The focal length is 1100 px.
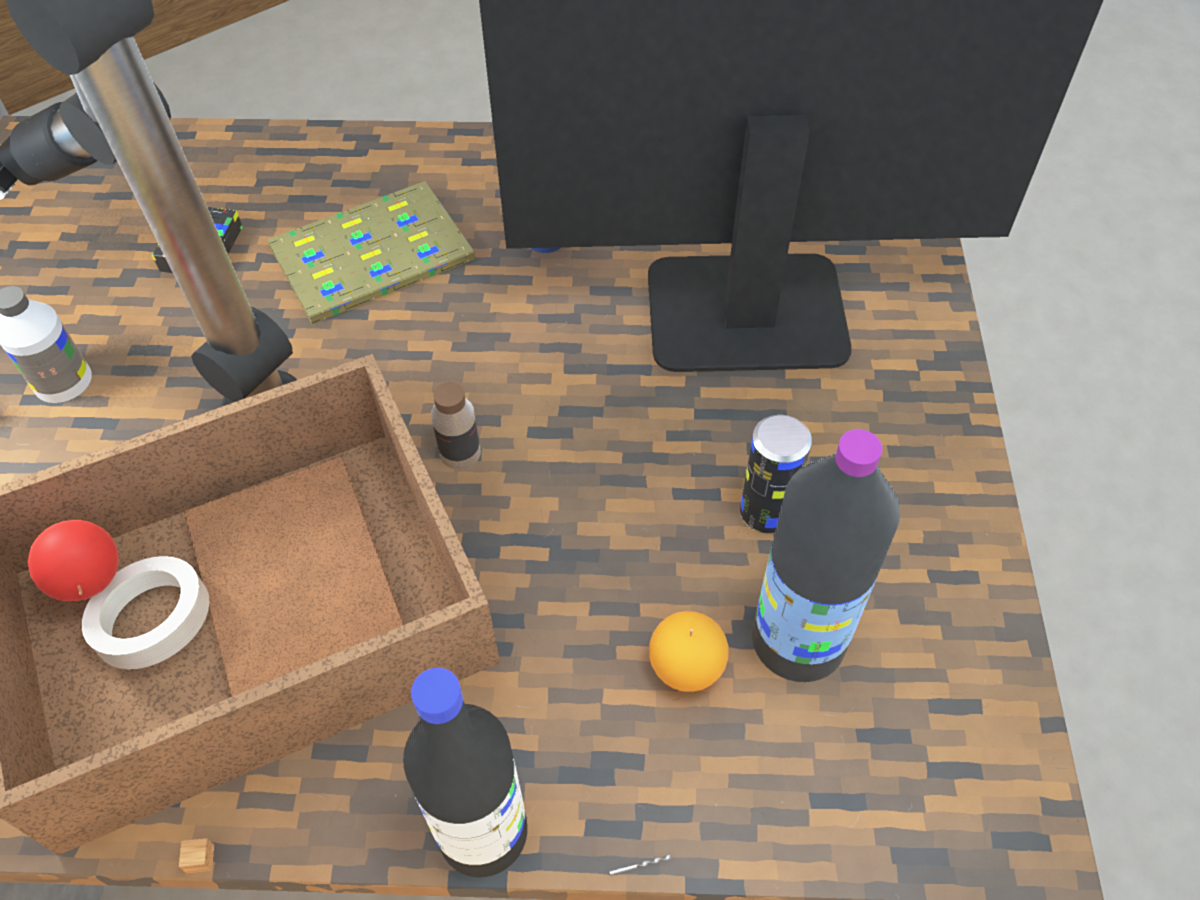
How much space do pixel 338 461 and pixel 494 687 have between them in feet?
0.950

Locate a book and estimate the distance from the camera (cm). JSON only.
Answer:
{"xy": [370, 251], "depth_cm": 130.4}

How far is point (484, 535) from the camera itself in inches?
43.10

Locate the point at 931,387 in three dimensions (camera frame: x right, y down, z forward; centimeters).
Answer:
(36.0, -6.8, 119.6)

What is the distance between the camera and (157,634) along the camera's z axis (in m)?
0.975

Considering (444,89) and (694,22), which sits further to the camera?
(444,89)

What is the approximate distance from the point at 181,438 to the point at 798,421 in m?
0.573

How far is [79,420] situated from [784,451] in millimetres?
750

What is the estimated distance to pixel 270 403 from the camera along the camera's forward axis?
104.7 cm

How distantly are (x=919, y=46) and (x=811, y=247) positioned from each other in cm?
36.7

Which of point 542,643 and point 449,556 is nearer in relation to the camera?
point 449,556

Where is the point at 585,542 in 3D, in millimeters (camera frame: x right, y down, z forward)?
(-14, 91, 1089)

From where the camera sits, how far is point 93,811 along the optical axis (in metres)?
0.891

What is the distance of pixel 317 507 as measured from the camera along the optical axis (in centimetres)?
108.7

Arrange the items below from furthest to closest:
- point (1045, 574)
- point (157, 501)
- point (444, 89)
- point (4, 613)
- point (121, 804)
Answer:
point (444, 89) → point (1045, 574) → point (157, 501) → point (4, 613) → point (121, 804)

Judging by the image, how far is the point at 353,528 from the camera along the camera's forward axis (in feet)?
3.520

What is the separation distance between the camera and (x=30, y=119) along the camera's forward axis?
1.069m

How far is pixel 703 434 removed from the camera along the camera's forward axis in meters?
1.163
